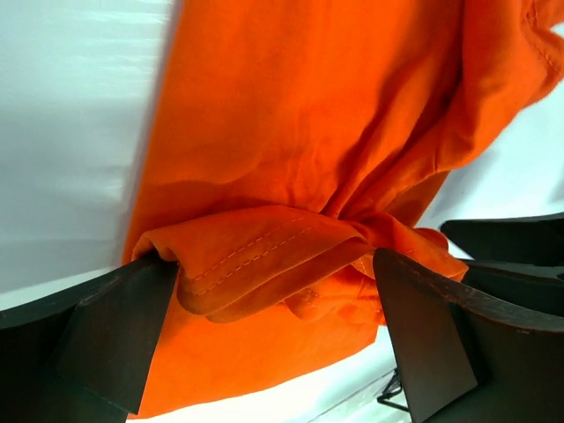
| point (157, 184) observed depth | 0.124 meters |
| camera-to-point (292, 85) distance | 0.129 meters |
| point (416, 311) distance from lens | 0.104 meters |
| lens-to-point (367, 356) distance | 0.413 meters |
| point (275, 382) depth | 0.228 meters |
